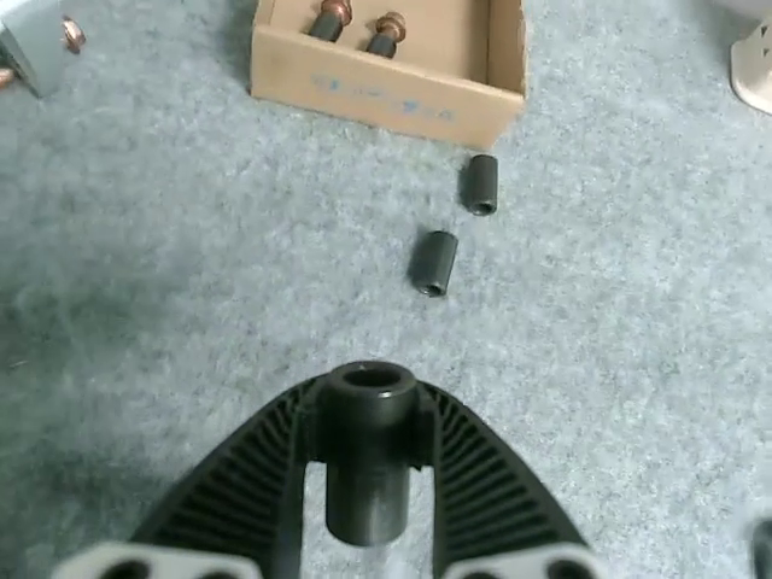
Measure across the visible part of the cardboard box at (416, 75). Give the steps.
Actual span ≈ 15.7 cm
Edge pixels: (250, 75), (526, 75)
Apparent span = 526 − 250 = 276 px
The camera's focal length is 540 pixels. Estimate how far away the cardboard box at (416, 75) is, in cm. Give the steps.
Depth = focal length × actual span / apparent span = 540 × 15.7 / 276 = 30.7 cm
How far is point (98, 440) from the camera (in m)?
0.24
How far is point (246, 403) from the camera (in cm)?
25.9
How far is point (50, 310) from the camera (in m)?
0.25
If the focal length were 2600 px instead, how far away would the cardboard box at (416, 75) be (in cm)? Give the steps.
Depth = focal length × actual span / apparent span = 2600 × 15.7 / 276 = 147.9 cm
